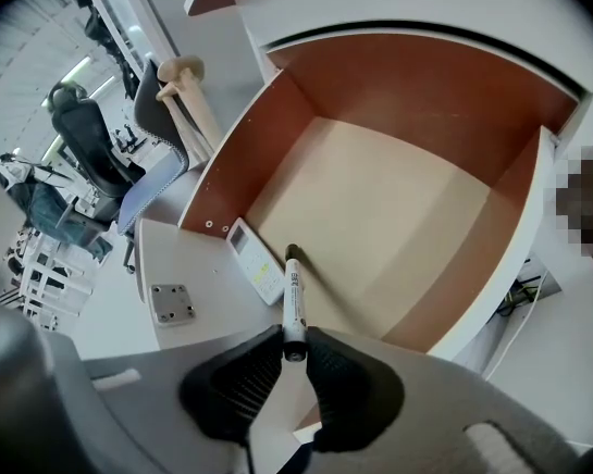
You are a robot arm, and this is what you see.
Guess how far the open drawer at x=382, y=209 is from the lens.

About 165 millimetres

Guess how far pixel x=398, y=244 is from the lens.

About 150 millimetres

Guess how far pixel x=360, y=241 is from the lens.

About 170 millimetres

